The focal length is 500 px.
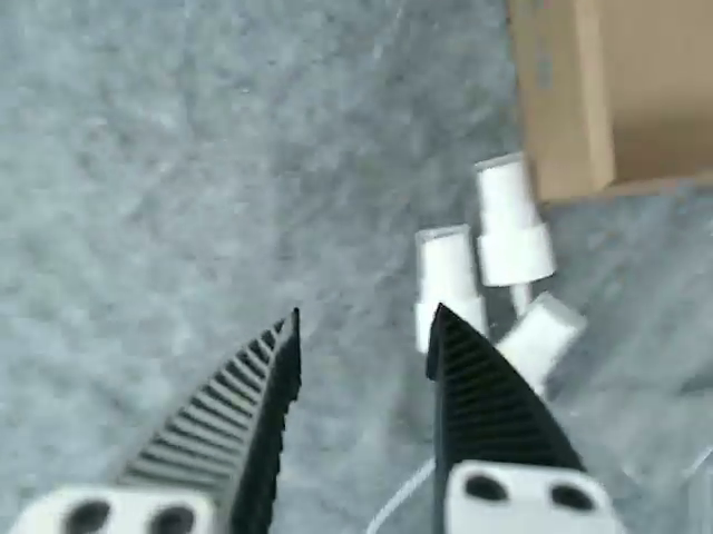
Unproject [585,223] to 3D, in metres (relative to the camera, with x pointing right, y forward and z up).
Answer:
(0.089, 0.196, 0.019)

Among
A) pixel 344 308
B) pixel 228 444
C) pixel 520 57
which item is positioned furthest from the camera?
pixel 344 308

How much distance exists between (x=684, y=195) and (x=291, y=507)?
0.195 metres

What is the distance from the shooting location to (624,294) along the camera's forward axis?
0.190 m

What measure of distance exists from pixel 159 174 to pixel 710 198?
22.1 centimetres

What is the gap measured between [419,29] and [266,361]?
0.539 feet

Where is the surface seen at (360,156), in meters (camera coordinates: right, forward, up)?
(0.002, 0.213, 0.049)

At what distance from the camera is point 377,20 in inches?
8.45

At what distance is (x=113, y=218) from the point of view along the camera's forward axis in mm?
216

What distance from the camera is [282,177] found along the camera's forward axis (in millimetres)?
214

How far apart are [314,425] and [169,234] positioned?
0.331ft

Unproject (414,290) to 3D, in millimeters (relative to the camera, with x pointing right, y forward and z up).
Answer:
(25, 206, -8)

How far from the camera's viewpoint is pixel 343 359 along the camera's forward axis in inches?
8.21

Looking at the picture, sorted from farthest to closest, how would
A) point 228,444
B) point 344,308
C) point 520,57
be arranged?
1. point 344,308
2. point 520,57
3. point 228,444

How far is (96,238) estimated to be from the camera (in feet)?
0.707

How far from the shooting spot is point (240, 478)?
0.269 feet

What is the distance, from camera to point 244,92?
0.216 meters

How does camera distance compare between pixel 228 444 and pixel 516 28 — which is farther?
pixel 516 28

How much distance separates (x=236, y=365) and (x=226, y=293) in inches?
4.06

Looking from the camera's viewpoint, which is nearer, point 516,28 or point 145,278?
point 516,28

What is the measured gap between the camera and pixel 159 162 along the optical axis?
0.216 metres

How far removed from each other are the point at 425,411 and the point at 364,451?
0.095ft

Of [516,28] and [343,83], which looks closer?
[516,28]
